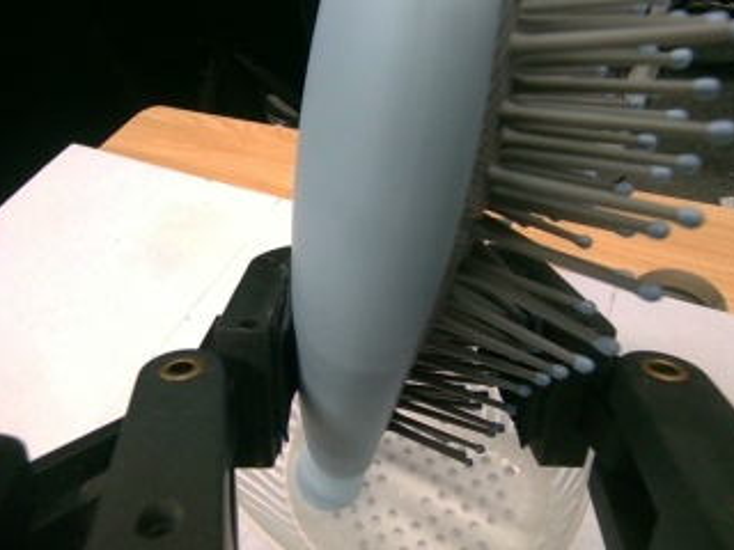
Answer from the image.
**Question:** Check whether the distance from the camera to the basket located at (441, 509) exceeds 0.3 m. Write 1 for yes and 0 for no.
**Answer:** 0

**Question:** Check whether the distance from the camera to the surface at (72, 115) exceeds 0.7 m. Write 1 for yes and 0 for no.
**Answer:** 1

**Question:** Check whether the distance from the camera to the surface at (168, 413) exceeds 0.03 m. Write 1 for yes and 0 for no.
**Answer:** 1

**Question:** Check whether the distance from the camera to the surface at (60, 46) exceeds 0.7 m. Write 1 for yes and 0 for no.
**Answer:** 1

